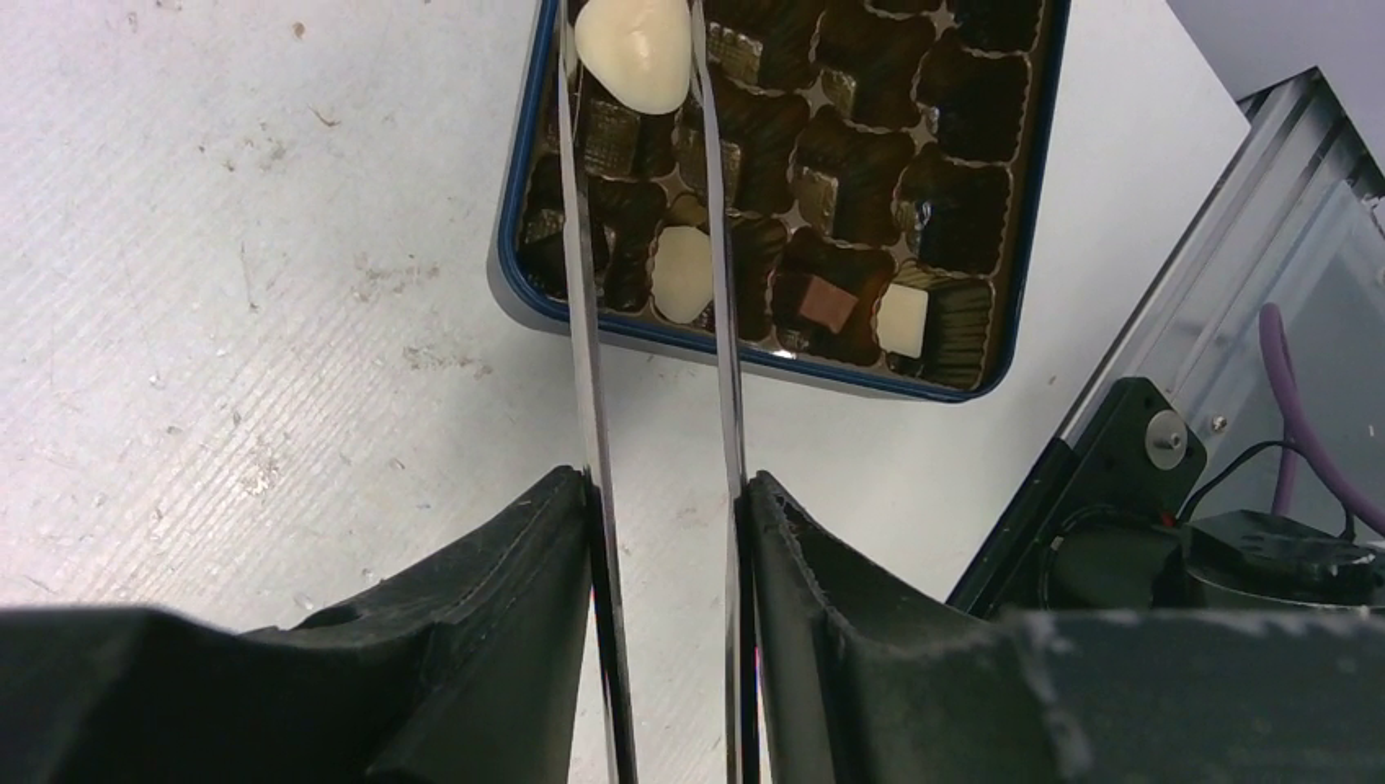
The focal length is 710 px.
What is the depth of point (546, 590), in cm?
10.2
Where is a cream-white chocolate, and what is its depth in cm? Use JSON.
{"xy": [634, 51], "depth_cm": 14.2}
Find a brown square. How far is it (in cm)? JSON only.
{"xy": [825, 302], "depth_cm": 25.6}
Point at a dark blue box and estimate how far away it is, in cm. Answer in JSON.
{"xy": [520, 293], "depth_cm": 20.1}
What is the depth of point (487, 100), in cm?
24.9
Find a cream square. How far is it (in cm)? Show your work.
Position in the image: (904, 319)
Endpoints: (896, 352), (905, 286)
Size in pixels = sqrt((905 - 896)**2 + (352 - 286)**2) = 67 px
Actual size ~ 2.7 cm
Distance from the camera = focal length * actual size / size in pixels = 710 * 2.7 / 67 = 28.6 cm
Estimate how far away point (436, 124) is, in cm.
24.4
